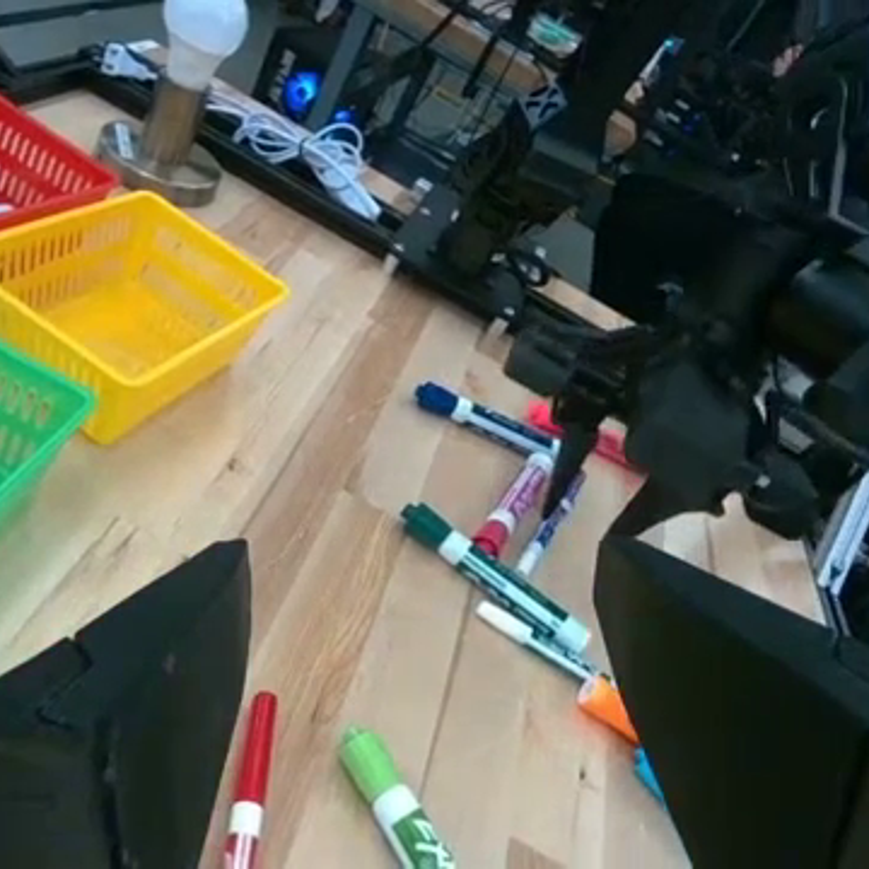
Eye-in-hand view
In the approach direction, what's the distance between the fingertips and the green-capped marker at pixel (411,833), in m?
0.130 m
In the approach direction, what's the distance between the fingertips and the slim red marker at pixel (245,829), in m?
0.115 m
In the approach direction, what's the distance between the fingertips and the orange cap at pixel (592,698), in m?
0.233 m
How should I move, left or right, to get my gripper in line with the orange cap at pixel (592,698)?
right
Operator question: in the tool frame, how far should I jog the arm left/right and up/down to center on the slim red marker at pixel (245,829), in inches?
2.0 in to the left and 6.6 in down
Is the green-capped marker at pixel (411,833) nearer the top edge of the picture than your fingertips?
no
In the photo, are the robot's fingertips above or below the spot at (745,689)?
above
